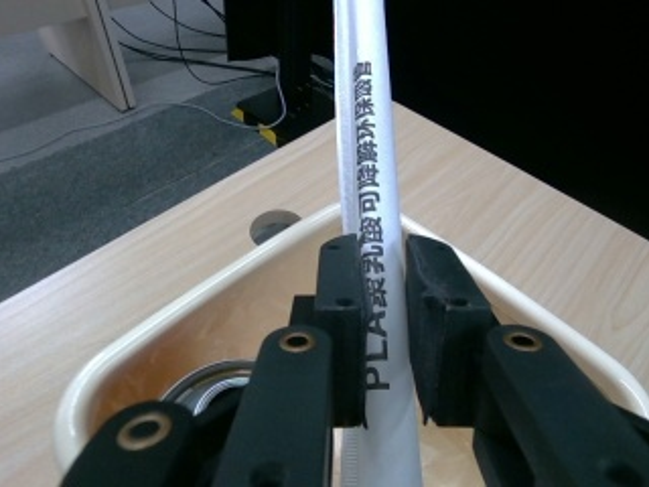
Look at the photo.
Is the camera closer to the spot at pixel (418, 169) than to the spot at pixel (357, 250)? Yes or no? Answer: no
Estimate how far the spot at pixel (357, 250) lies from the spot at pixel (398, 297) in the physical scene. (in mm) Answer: 14 millimetres
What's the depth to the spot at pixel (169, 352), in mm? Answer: 166 millimetres
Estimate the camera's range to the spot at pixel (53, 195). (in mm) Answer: 1299 millimetres
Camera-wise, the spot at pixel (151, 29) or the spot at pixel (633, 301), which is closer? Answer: the spot at pixel (633, 301)
